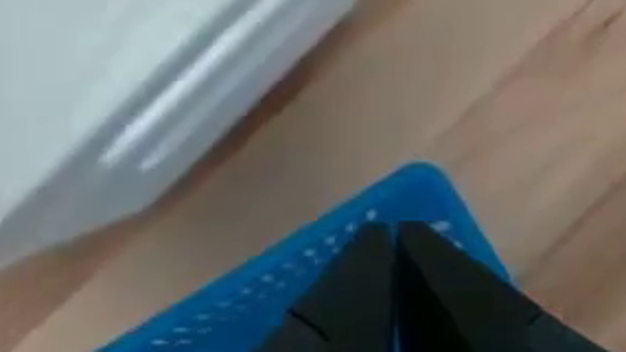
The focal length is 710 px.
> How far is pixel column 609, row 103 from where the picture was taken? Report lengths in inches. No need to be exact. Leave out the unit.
10
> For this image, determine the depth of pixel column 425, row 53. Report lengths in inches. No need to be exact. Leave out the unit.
10
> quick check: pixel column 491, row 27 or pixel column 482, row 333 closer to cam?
pixel column 482, row 333
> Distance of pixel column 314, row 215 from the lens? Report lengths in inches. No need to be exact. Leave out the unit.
10
